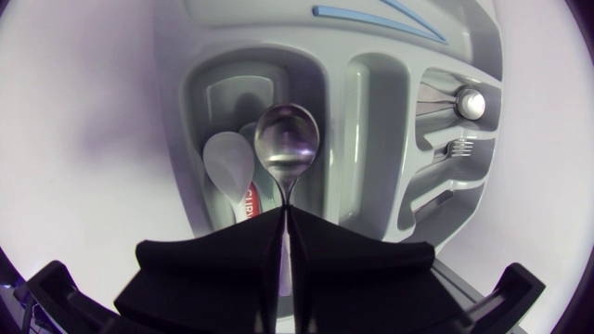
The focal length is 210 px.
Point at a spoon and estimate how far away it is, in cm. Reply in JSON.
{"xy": [227, 153], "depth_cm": 10.0}
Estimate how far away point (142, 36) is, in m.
0.077
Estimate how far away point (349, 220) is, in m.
0.150
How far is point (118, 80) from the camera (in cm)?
7.9
